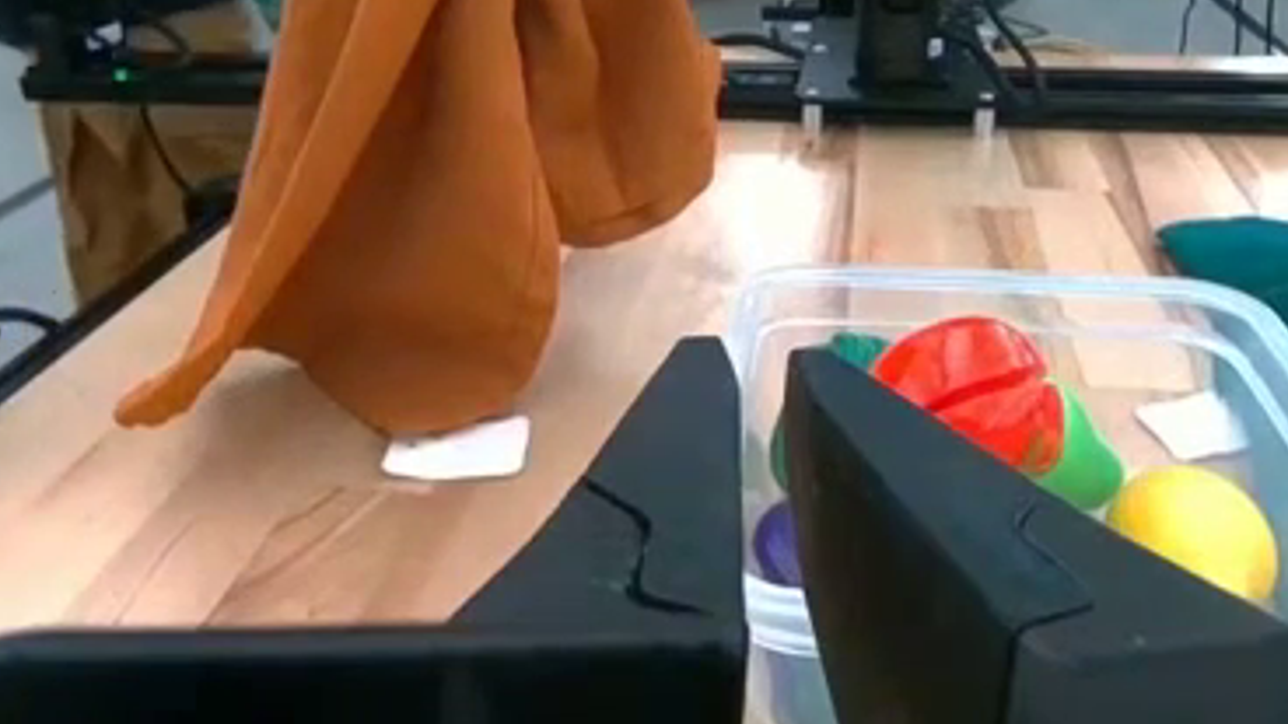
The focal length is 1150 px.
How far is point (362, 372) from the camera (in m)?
0.45
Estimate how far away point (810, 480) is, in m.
0.09
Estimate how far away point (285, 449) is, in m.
0.42
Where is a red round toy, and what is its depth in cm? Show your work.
Pixel: (967, 368)
Edges: (916, 334), (1061, 431)
Apparent size = sqrt((1061 - 916)^2 + (431 - 334)^2) = 174 px
Real size: about 4.6 cm
Depth = focal length * real size / apparent size = 1150 * 4.6 / 174 = 30.4 cm
